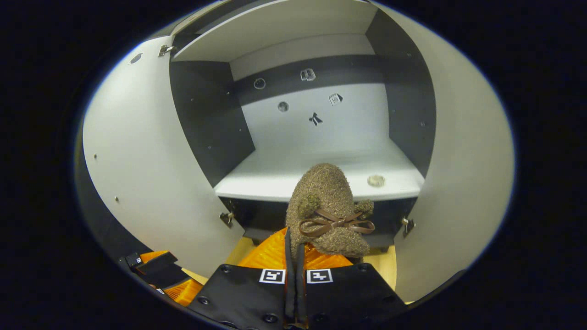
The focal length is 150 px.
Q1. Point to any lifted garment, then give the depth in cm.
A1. Can't see any lifted garment.

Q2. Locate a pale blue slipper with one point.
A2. Not in view.

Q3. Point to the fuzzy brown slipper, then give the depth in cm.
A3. column 328, row 208, 12.2 centimeters

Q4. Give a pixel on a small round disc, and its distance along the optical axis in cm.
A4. column 375, row 180, 24.5 centimeters

